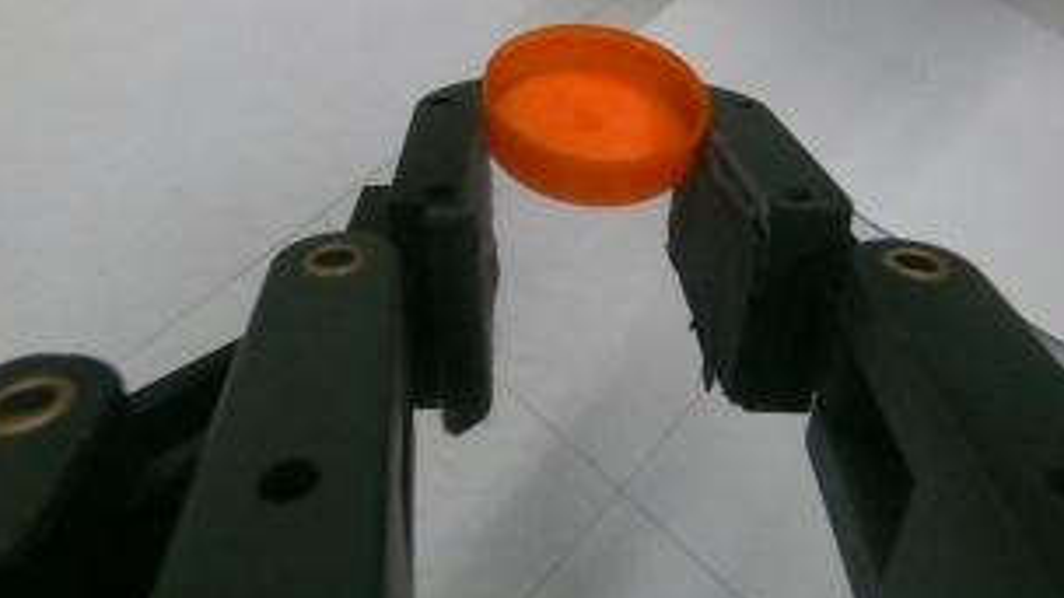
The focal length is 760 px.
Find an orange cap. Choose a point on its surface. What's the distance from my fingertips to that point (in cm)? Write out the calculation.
Where the fingertips would meet: at (565, 187), depth ≈ 10.8 cm
Orange cap: at (596, 117), depth ≈ 10.8 cm
Forward = object depth - fingertip depth = 10.8 - 10.8 = 0.0 cm
Right of the fingertips ≈ 0.4 cm
Down from the fingertips ≈ -1.0 cm
Distance = √(forward² + right² + down²) = √(0.0² + 0.4² + (-1.0)²) = 1.1 cm
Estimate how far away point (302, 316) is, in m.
0.070
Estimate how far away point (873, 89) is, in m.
0.211
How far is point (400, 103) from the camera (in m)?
0.201
